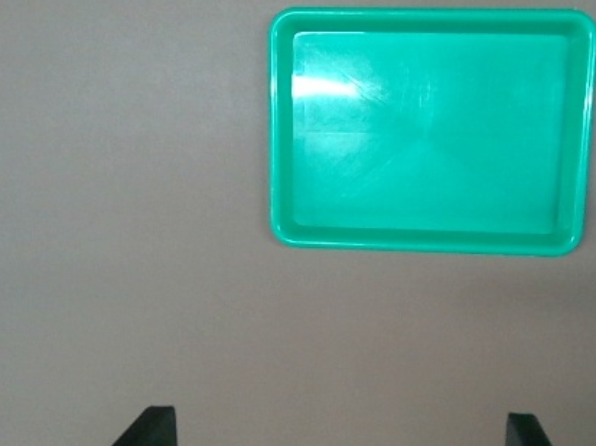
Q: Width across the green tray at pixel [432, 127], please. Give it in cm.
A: 33.6 cm
